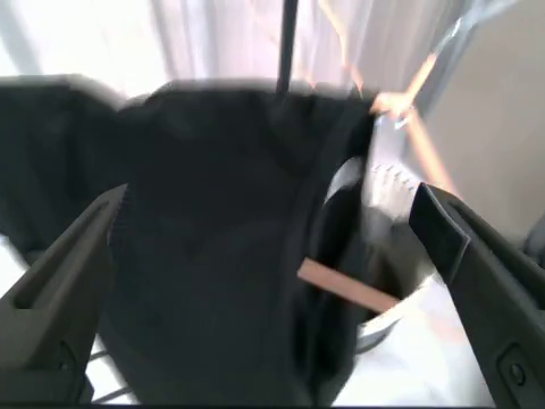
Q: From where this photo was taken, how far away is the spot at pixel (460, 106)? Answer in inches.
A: 59.8in
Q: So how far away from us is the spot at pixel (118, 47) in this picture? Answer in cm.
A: 121.4cm
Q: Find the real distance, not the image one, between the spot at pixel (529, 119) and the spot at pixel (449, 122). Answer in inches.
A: 12.3in
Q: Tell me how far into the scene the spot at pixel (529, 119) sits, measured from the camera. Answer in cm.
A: 130.8cm
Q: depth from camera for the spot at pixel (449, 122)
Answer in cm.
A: 158.3cm
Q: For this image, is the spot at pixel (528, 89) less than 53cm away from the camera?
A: No
